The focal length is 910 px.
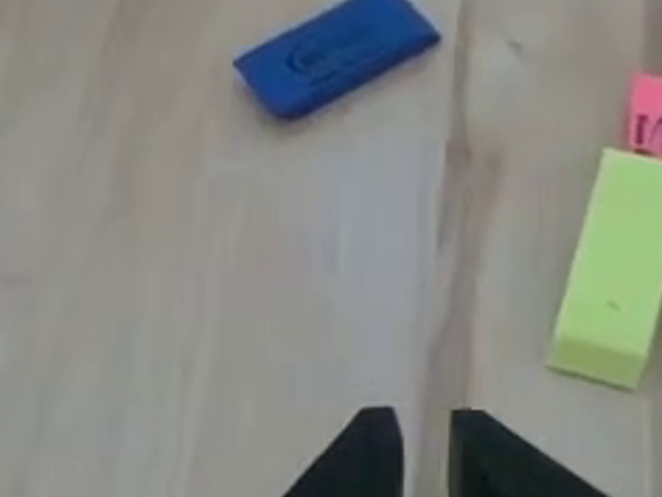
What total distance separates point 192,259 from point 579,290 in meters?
0.085

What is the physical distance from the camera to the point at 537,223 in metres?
0.202

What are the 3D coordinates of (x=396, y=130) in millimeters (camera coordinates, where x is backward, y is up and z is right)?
(-218, 28, 16)

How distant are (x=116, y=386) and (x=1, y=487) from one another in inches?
1.19

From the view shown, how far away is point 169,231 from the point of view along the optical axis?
0.687 feet

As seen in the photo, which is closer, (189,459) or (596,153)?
(189,459)

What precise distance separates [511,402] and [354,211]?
0.056 metres

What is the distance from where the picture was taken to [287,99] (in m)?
0.218

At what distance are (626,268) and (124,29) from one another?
14.1cm

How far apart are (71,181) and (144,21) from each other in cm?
5.1

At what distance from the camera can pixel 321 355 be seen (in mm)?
191

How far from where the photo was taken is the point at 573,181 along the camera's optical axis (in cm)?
20.7

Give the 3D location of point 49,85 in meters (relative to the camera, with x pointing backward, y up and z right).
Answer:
(-0.234, 0.041, -0.071)

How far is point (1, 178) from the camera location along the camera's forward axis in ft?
0.723

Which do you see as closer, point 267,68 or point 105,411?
point 105,411

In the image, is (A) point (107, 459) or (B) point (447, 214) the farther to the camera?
(B) point (447, 214)

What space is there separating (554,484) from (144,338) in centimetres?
13.0

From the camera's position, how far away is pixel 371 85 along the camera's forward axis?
0.225m

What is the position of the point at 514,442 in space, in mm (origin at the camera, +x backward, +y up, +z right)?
(-94, -20, 19)

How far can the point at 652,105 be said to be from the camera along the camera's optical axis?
0.208m

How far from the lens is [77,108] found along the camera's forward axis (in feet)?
0.752
